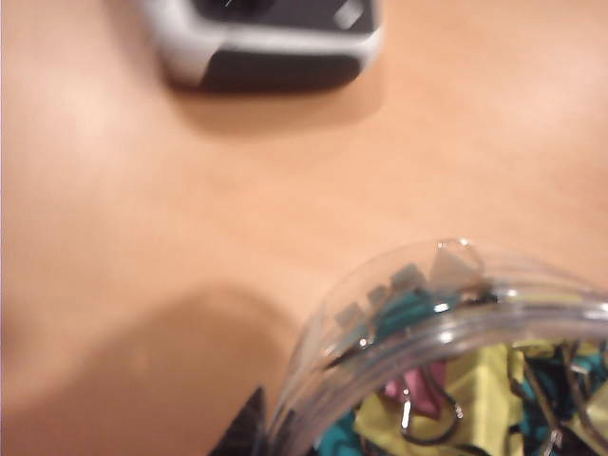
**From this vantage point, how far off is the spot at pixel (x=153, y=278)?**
10.0 inches or so.

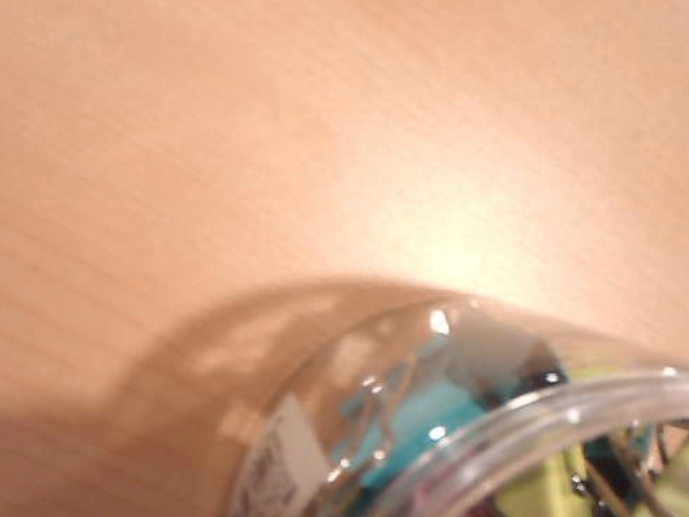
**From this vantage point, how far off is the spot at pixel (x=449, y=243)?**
5.3 inches or so.

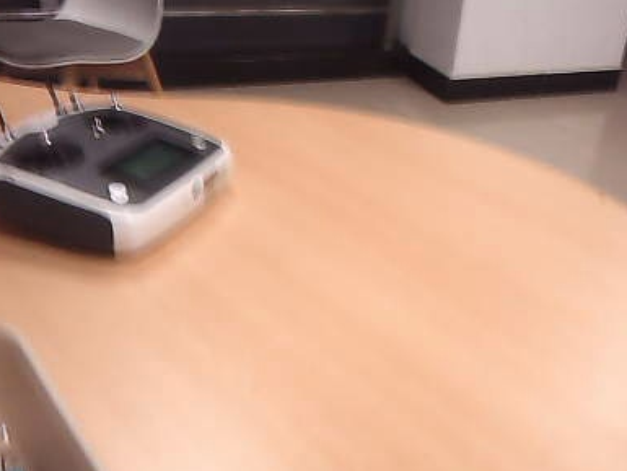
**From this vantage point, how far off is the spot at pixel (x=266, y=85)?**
137.0 inches or so.

